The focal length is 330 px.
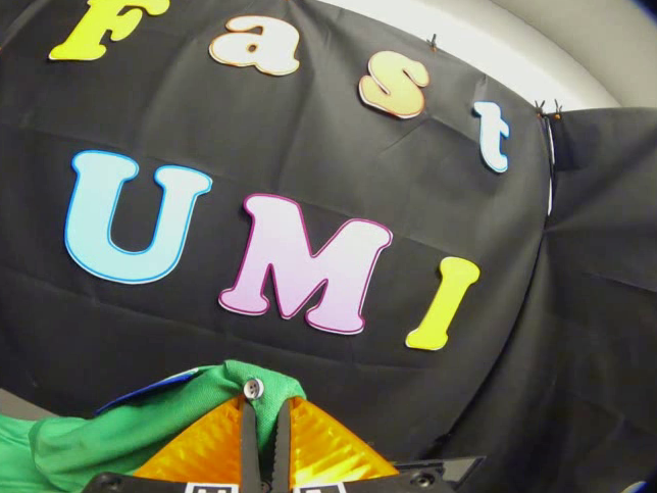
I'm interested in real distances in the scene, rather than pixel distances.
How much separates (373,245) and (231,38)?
702mm

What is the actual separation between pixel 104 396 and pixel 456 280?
100.9cm

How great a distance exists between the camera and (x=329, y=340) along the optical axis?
80.0 centimetres

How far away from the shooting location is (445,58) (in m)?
0.842

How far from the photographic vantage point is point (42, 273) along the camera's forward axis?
56.7cm

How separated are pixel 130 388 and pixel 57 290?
336 millimetres

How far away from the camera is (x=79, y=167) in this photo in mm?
578

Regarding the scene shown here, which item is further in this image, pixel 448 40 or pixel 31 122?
pixel 448 40

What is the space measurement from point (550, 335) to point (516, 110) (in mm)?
831

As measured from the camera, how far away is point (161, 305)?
676mm

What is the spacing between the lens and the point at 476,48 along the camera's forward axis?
0.881m

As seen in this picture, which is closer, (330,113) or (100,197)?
(100,197)

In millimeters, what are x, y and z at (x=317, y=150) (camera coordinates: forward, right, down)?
(756, -19, -257)

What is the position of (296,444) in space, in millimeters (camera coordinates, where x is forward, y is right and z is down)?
(91, -8, 74)

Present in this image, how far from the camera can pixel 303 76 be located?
73.0 cm

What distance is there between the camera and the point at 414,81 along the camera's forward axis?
0.810 meters
